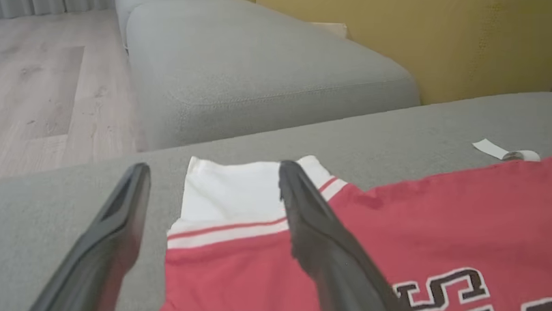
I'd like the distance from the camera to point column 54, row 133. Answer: Around 1.061 m.
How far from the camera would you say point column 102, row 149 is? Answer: Estimated at 1.001 m.
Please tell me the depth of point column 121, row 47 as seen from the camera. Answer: That's 1.955 m.
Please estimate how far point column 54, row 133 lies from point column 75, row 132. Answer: That's roughly 0.076 m.
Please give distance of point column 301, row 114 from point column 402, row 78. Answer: Around 0.261 m, point to point.
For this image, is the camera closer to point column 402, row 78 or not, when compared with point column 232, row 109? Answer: Nope
